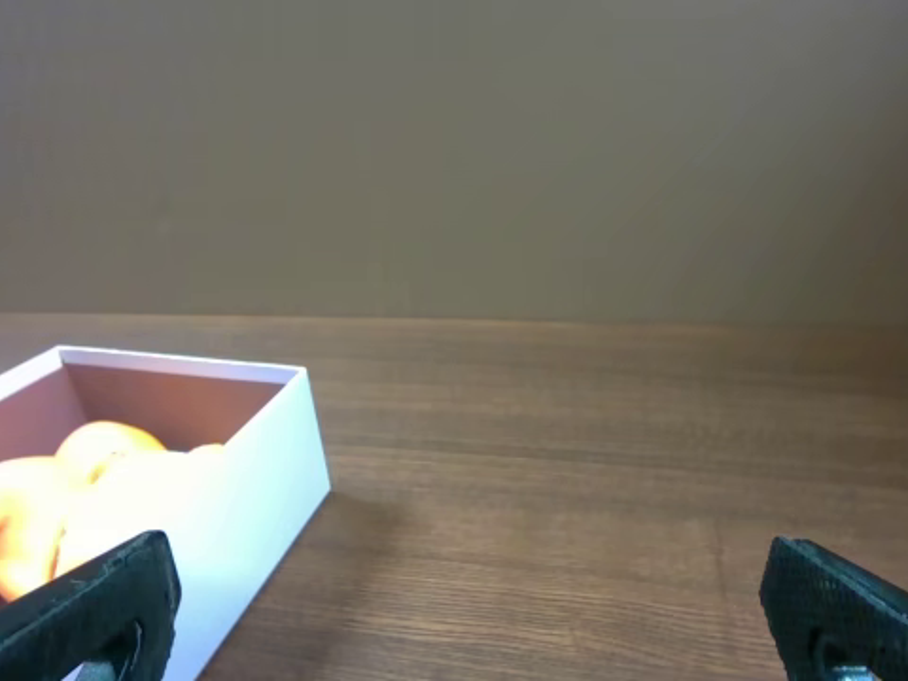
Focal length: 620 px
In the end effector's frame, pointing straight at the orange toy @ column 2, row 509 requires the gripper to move down.
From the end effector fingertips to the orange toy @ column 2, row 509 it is 28.6 centimeters.
